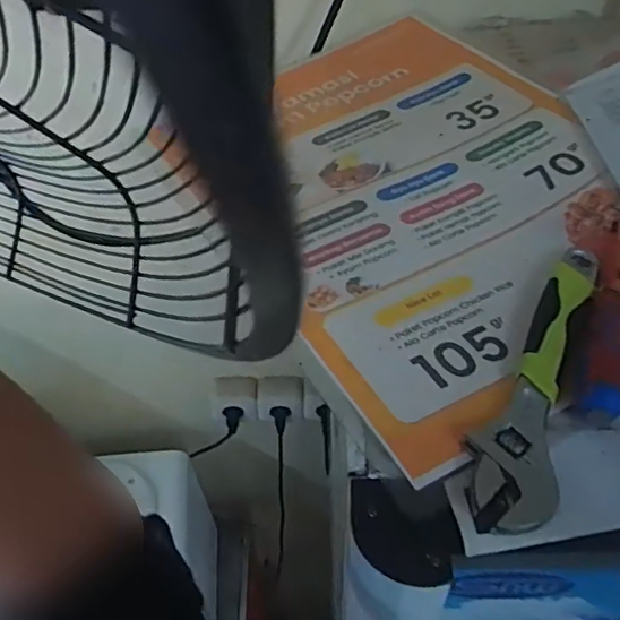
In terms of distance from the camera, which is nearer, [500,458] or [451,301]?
[500,458]

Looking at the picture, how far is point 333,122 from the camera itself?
0.56 meters

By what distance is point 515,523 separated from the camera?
0.31m

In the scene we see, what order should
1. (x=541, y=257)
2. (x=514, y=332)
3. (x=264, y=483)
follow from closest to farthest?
(x=514, y=332) < (x=541, y=257) < (x=264, y=483)

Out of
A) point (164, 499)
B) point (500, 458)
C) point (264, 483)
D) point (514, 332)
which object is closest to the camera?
point (500, 458)

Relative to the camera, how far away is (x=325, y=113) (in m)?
0.57

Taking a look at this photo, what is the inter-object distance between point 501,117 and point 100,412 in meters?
0.89

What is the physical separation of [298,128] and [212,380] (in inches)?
26.13

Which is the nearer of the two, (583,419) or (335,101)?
(583,419)

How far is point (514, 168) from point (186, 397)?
79.2 centimetres

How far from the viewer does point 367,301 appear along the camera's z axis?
1.370 ft

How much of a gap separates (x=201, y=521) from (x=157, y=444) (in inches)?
7.99

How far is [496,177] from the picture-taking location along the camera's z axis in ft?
1.63

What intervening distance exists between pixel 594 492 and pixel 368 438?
123 mm

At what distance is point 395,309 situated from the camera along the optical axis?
412 millimetres

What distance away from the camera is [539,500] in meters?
0.32

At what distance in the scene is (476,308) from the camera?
0.41 metres

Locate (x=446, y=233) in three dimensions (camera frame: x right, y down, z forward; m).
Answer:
(0.095, -0.053, 0.462)

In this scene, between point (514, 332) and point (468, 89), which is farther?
point (468, 89)

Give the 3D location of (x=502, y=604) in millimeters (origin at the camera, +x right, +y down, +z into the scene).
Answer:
(108, 165, 370)

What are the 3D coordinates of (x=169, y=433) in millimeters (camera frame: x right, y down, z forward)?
(-254, 223, 1190)

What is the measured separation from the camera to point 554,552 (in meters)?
0.32

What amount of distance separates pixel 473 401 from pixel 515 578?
9.3 centimetres
